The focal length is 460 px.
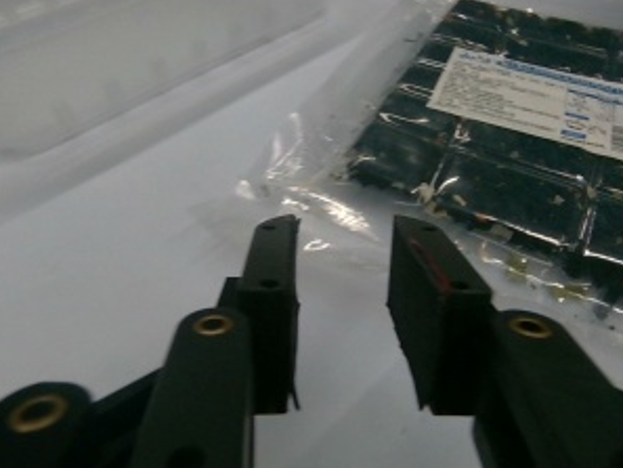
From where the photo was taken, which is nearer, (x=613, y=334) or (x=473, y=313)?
(x=473, y=313)

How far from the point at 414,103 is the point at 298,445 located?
5.98 inches

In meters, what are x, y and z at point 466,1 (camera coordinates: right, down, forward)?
(0.092, -0.138, 0.269)

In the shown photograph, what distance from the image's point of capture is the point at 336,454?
132 mm

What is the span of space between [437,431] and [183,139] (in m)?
0.16

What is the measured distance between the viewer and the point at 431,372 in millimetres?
79

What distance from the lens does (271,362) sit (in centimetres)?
7.8

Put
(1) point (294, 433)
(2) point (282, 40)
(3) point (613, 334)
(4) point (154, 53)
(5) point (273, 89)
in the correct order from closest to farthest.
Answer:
(1) point (294, 433) → (3) point (613, 334) → (4) point (154, 53) → (5) point (273, 89) → (2) point (282, 40)

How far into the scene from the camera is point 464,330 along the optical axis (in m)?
0.08

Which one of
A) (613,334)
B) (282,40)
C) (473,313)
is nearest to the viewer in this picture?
(473,313)

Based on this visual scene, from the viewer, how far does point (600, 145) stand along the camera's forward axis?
19.4cm

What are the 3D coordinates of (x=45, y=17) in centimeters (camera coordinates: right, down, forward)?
(-16.8, -13.7, 28.0)

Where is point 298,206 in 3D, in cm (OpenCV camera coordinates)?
(-0.5, -1.1, 19.0)

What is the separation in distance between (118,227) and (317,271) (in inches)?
3.23

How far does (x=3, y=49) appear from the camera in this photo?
0.17 meters

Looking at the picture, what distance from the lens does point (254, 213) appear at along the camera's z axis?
18.7cm

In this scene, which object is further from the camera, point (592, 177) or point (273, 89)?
point (273, 89)

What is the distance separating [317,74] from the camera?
24.8cm

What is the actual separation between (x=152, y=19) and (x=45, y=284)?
124 millimetres

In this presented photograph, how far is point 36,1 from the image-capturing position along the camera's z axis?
278 mm

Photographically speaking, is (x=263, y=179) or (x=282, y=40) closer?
(x=263, y=179)

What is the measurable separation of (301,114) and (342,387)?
137 millimetres

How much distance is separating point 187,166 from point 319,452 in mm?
131
